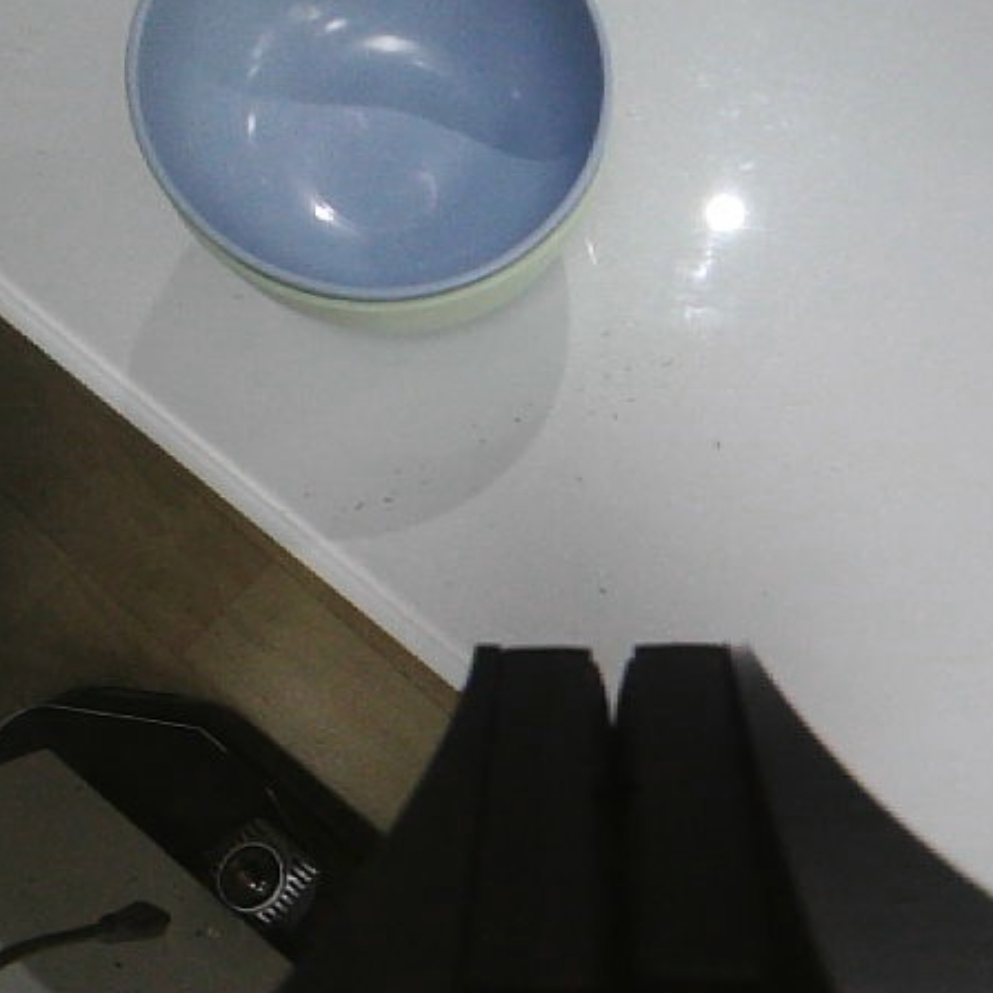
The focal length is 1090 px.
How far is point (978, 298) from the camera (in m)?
0.38
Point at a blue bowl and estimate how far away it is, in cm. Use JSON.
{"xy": [369, 103], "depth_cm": 36.7}
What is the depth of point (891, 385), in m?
0.36
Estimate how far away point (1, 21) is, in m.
0.40
